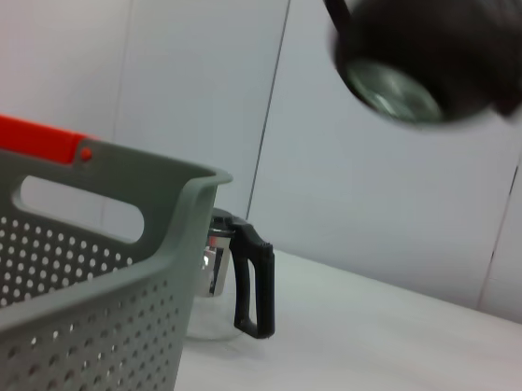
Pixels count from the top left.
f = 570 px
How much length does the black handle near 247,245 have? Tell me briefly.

106 millimeters or so.

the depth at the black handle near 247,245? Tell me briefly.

Approximately 532 millimeters.

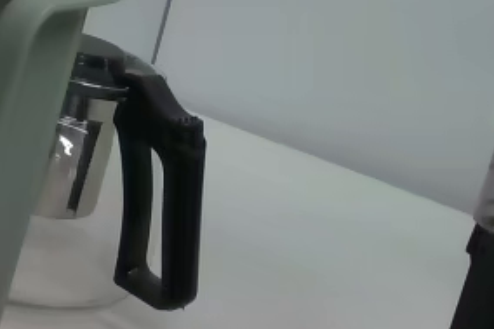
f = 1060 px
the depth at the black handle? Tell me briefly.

Approximately 482 millimeters.

